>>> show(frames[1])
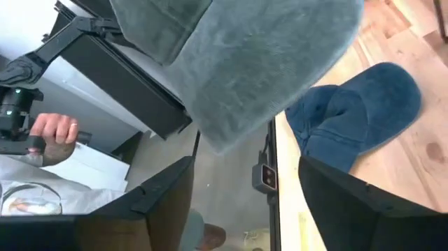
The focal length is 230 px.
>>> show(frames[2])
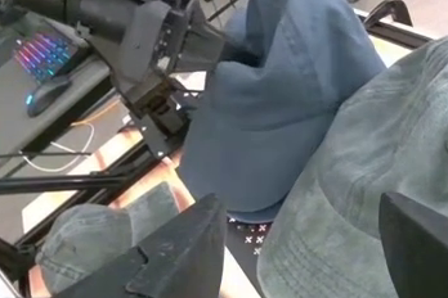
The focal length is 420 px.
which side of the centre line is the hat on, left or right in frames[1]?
right

